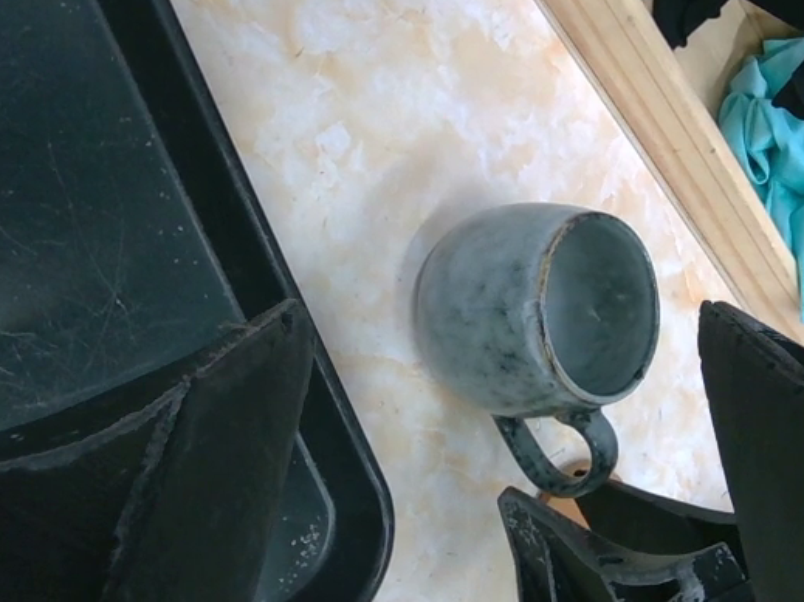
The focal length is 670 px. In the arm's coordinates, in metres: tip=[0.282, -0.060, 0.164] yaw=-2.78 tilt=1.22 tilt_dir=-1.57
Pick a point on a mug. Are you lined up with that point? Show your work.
Mug: pixel (535, 293)
Going straight down, the gripper lands at: (231, 337)
Gap right in the image ~ 0.078 m
Gap up in the image ~ 0.017 m
Image right, in the arm's axes = (cos(yaw), sin(yaw)) = (cos(-2.78), sin(-2.78)) = (-0.935, -0.354)
Image up, in the arm's axes = (-sin(yaw), cos(yaw)) = (0.354, -0.935)
Move = gap right * image right + gap up * image up = 0.078 * (-0.935, -0.354) + 0.017 * (0.354, -0.935) = (-0.067, -0.044) m
New position = tip + move = (0.282, -0.060) + (-0.067, -0.044) = (0.215, -0.104) m
Distance to move = sqrt((-0.067)**2 + (-0.044)**2) = 0.080 m
Lined up (within 0.02 m)? 0.080 >= 0.02, so no
